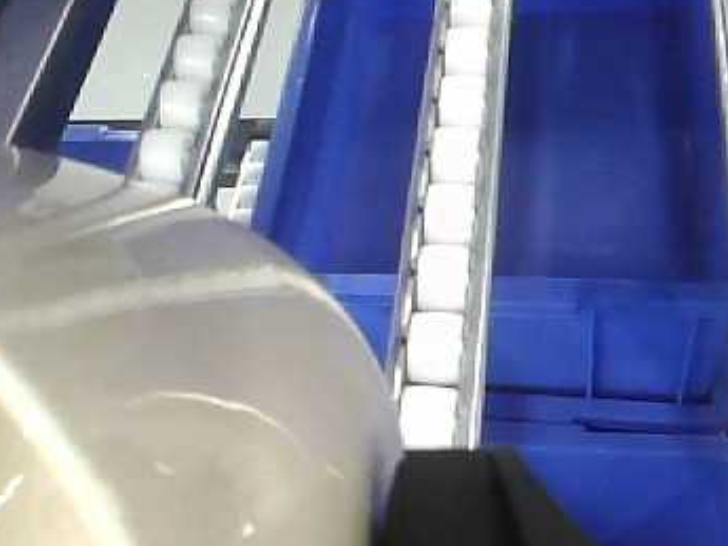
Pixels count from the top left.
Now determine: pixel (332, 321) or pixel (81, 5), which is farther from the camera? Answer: As for pixel (332, 321) and pixel (81, 5), the farther away is pixel (81, 5).
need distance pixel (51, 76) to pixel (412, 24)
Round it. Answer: From pixel (51, 76) to pixel (412, 24) it is 55 cm.
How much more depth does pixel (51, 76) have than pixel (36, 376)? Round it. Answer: Relative to pixel (36, 376), pixel (51, 76) is further back by 49 cm.
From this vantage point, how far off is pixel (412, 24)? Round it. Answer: The photo places pixel (412, 24) at a depth of 105 cm.
